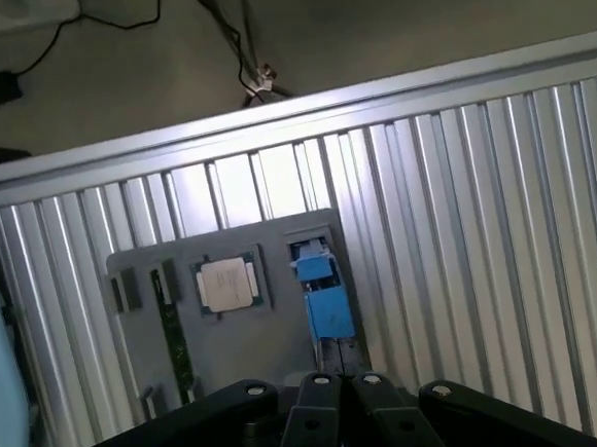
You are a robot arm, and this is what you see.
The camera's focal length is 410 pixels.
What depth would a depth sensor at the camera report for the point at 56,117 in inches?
46.9
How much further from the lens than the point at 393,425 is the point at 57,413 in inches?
11.3
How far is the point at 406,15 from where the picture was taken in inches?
43.7
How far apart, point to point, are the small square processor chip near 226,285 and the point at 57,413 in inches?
8.1
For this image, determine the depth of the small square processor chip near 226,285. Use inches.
13.3
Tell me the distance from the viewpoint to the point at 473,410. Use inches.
3.6
